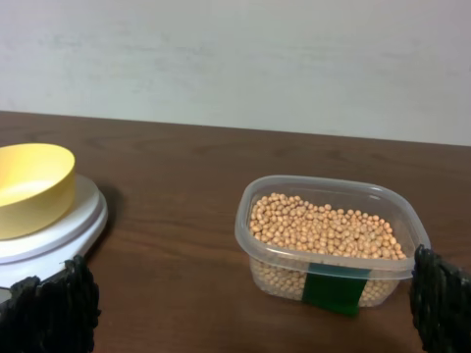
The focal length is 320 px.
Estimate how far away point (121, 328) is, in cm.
25.9
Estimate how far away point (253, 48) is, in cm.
54.7
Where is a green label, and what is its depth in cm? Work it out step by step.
Pixel: (333, 292)
Endpoints: (306, 281), (361, 293)
Size in the image = √((361 - 306)² + (293 - 281)²) = 56 px
True size ≈ 4.6 cm
Depth = focal length × true size / size in the image = 320 × 4.6 / 56 = 26.3 cm
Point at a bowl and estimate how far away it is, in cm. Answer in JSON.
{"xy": [6, 189], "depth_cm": 33.8}
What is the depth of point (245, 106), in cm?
60.2
